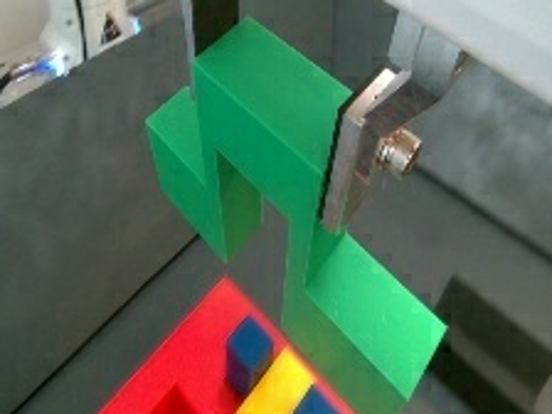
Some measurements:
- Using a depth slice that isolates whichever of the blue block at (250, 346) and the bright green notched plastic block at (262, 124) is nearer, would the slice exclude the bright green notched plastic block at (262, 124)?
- no
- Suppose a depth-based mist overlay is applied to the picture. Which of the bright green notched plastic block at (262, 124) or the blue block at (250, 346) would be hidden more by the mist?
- the blue block
